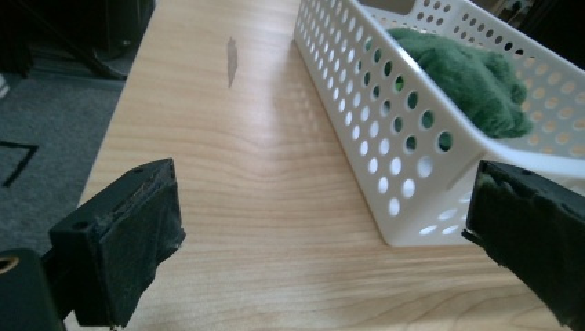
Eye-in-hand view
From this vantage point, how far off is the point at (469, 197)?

I'd say 0.134 meters.

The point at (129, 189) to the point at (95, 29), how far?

About 1.349 meters.

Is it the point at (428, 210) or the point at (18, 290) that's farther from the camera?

the point at (428, 210)

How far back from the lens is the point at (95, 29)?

1.106 meters from the camera.

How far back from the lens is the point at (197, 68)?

The depth is 0.244 meters.

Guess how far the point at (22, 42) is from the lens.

Around 1.001 meters.

